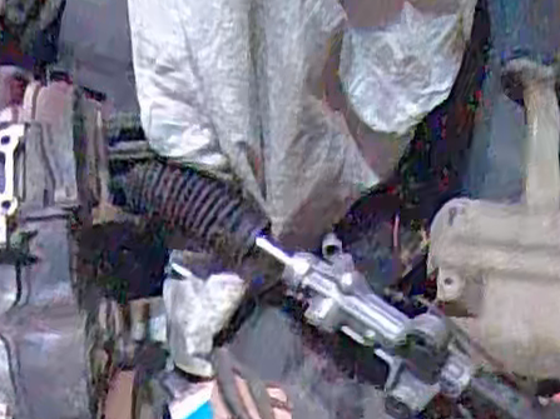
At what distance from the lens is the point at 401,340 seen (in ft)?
3.11

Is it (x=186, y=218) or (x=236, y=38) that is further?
(x=186, y=218)

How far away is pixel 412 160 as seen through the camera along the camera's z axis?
1.09 m

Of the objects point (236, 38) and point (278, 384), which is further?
point (278, 384)

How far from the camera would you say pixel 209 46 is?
0.86 m

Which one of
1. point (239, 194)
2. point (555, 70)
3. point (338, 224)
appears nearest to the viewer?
point (555, 70)

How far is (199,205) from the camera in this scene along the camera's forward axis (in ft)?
3.39

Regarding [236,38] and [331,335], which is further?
[331,335]

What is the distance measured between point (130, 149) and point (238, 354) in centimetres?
27.2

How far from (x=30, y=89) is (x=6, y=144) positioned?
0.08m

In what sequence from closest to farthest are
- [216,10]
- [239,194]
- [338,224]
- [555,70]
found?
[216,10], [555,70], [239,194], [338,224]

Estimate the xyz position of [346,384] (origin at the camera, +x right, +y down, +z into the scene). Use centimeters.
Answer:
(7.4, 19.5, 98.9)

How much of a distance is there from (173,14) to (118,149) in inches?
7.84

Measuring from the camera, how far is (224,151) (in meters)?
0.96

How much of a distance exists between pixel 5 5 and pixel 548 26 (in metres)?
0.58

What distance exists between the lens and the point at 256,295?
101.6cm

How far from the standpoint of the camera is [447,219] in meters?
1.02

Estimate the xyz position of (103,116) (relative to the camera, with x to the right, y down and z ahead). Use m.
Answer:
(-0.192, -0.101, 0.974)

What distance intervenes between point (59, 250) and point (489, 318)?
47.4cm

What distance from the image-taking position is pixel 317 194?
1.13 meters

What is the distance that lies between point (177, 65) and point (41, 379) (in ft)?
1.14

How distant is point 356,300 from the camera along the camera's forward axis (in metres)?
0.94

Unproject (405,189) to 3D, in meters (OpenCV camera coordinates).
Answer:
(0.149, -0.024, 1.051)
